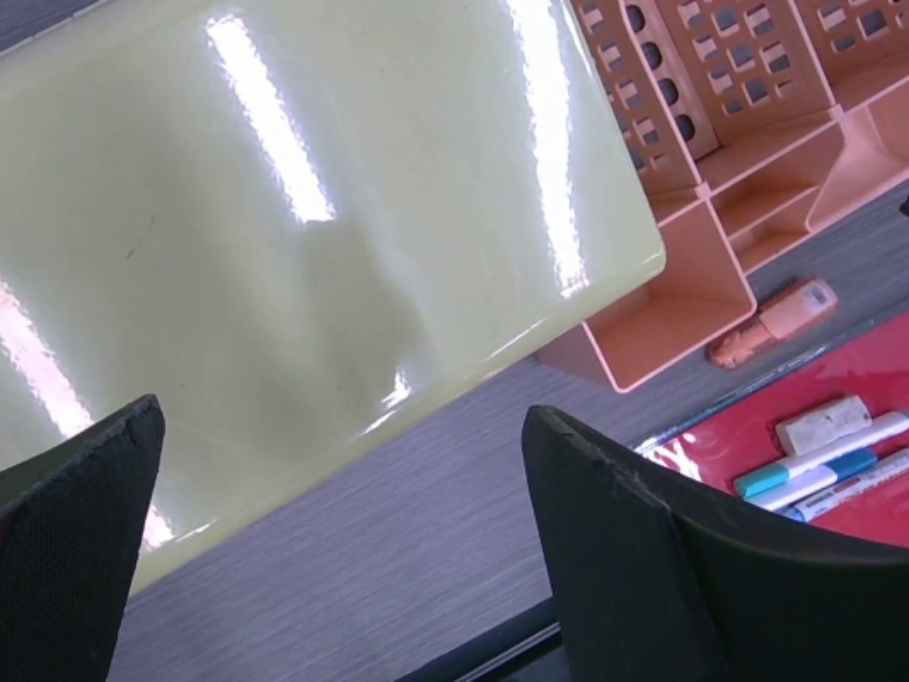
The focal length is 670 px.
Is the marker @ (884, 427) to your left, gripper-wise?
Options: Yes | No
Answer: No
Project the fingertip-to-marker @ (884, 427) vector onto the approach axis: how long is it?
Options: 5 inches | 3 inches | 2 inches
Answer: 5 inches
